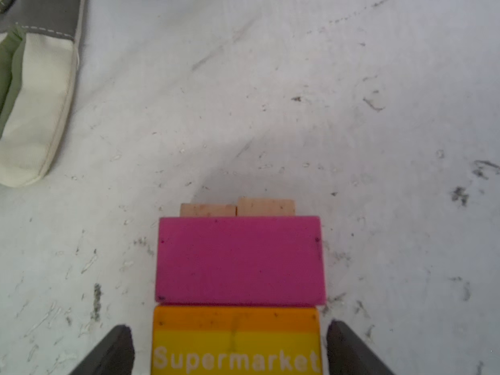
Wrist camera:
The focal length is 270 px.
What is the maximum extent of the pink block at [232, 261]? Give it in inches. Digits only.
2.4
